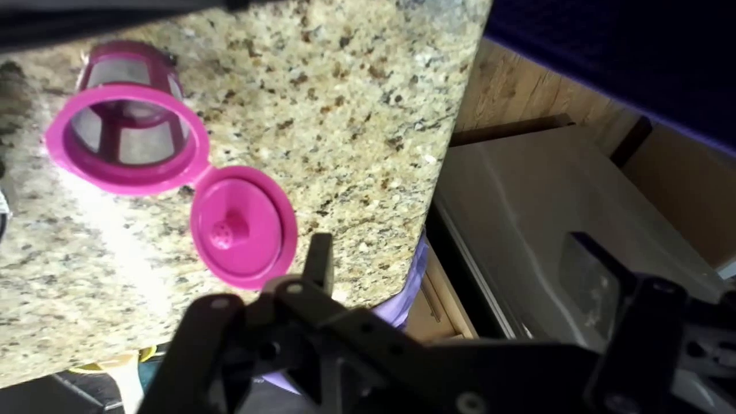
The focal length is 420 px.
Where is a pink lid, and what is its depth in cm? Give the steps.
Position in the image: (244, 220)
Edge pixels: (236, 286), (251, 168)
Span in pixels = √((251 − 236)² + (286 − 168)²) = 119 px
Real span ≈ 5.0 cm
Depth = focal length × real span / span in pixels = 420 × 5.0 / 119 = 17.6 cm
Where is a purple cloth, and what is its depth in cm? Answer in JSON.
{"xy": [392, 311], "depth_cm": 48.0}
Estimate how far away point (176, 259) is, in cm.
29.2
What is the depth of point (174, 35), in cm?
17.8
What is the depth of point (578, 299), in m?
0.148
